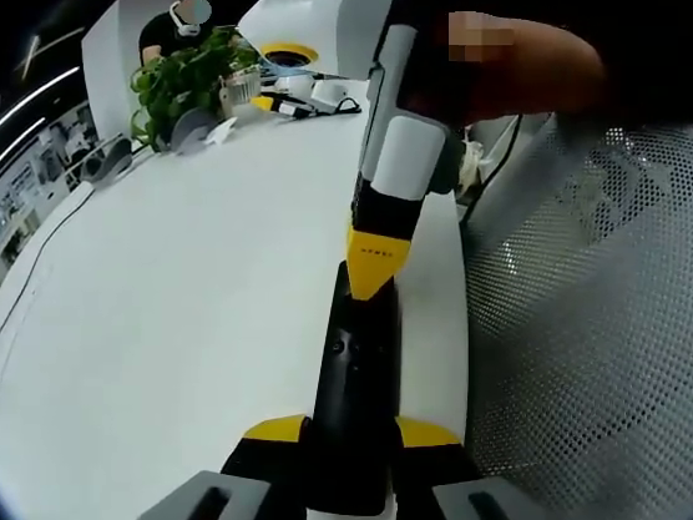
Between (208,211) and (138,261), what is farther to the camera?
(208,211)

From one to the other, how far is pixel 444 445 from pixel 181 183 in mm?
416

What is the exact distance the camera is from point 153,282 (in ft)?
0.61

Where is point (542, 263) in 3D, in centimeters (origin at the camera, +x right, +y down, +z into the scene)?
(10.8, -0.1, 11.6)

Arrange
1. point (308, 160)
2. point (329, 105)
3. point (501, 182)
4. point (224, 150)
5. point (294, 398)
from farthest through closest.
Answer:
point (329, 105) > point (224, 150) > point (308, 160) > point (501, 182) > point (294, 398)

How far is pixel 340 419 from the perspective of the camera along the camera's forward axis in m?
0.10

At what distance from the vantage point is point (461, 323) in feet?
0.50

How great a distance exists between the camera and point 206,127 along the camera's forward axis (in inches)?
17.03

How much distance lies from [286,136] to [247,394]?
420 mm

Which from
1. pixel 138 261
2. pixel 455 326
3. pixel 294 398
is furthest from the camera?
pixel 138 261

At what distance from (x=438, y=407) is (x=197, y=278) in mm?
192

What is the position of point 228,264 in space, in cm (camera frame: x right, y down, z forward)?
(-9.4, 0.2, 19.5)

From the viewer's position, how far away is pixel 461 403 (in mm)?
116

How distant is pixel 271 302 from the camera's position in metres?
0.17

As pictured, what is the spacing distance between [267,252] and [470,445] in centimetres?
19.4

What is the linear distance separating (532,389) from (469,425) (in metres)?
0.04

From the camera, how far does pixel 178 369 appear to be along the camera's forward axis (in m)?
0.13

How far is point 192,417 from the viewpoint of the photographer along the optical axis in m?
0.11

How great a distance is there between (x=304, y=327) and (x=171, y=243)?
0.17m

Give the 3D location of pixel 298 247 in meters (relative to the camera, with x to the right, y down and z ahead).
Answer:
(-0.038, -0.010, 0.205)

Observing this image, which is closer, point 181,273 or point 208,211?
point 181,273

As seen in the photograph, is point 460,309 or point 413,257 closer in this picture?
point 460,309

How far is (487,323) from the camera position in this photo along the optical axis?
144 mm
